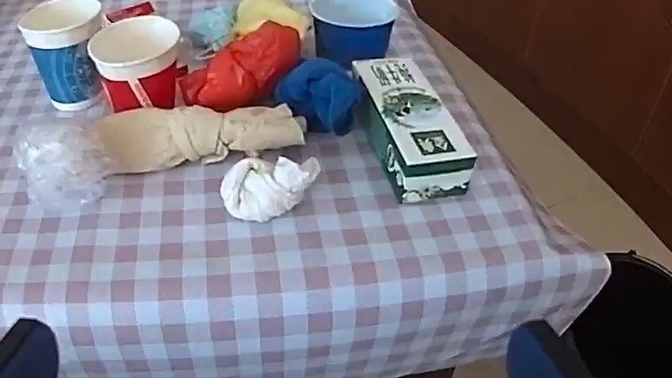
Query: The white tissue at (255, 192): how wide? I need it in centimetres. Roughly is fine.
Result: ~4 centimetres
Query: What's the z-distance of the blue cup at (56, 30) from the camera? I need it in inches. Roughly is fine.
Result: ~15 inches
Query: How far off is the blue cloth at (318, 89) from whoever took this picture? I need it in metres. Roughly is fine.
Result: ~0.37 metres
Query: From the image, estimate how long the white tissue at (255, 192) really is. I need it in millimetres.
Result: ~55 millimetres
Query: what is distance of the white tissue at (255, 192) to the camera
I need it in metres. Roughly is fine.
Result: ~0.34 metres
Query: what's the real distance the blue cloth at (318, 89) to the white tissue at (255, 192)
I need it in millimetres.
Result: ~89 millimetres
